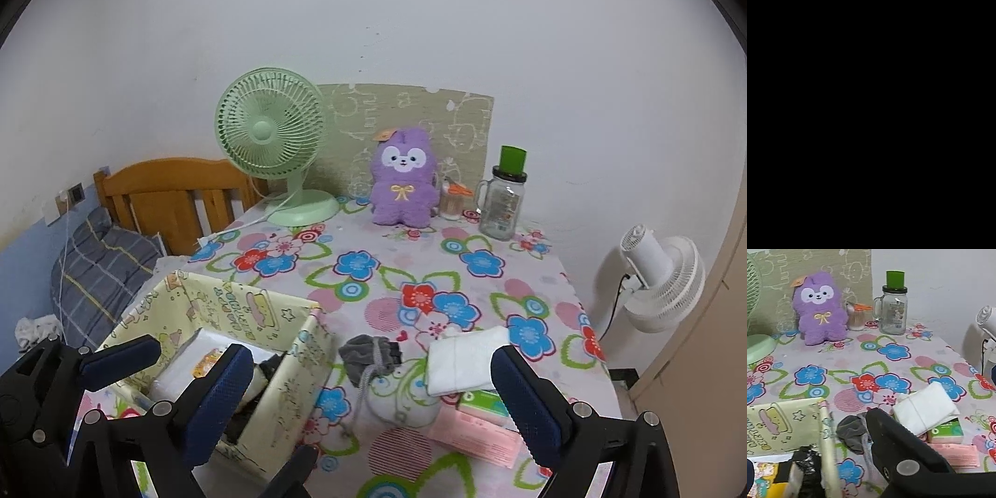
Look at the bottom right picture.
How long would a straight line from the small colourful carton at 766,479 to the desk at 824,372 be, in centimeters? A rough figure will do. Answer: roughly 30 cm
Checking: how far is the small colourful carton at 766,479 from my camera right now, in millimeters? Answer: Around 182 mm.
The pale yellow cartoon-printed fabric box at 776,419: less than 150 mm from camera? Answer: nope
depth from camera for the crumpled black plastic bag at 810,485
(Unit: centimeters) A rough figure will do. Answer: Approximately 21 cm.
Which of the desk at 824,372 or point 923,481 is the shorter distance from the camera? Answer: Looks like point 923,481.
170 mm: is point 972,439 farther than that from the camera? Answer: yep
